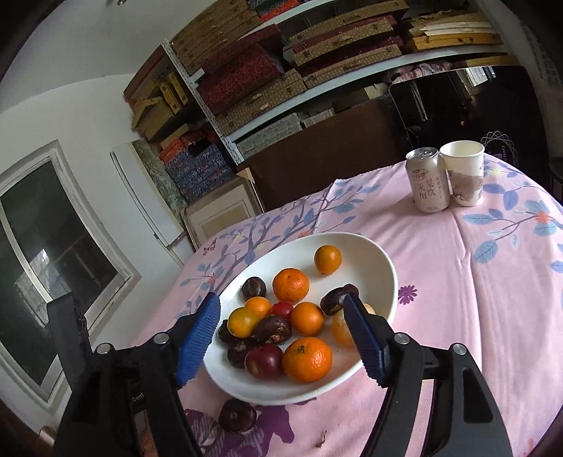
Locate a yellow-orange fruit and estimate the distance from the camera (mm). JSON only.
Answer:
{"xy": [243, 321], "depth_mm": 231}

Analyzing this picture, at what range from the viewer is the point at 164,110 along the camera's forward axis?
3.719ft

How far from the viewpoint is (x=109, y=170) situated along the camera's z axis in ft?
3.475

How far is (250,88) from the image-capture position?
85.7cm

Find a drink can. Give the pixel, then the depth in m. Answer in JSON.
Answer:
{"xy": [428, 181], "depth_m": 0.249}

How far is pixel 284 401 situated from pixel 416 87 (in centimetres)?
108.2

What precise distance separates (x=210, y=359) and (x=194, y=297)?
0.249m

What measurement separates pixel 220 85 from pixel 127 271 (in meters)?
1.253

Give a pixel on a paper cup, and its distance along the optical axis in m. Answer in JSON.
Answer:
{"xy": [463, 172], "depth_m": 0.205}

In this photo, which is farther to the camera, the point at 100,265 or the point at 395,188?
the point at 100,265

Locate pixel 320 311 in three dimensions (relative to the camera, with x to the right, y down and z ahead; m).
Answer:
(0.039, 0.074, 0.215)

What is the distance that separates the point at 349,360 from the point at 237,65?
3.842 ft

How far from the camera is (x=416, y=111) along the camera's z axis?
68.6 cm

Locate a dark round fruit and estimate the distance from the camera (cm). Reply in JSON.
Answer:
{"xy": [273, 328], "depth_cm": 20.9}

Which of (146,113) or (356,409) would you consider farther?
(146,113)

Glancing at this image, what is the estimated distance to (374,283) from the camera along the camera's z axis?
22.5 centimetres

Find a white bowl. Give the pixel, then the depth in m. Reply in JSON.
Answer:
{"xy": [373, 256], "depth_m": 0.243}

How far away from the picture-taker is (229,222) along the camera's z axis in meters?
1.322

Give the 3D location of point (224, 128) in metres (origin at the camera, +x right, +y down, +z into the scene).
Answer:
(-0.332, -0.637, 1.089)

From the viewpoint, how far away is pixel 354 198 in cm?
43.1

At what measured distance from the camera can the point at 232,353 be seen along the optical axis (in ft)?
0.720

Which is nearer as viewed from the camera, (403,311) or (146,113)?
(403,311)
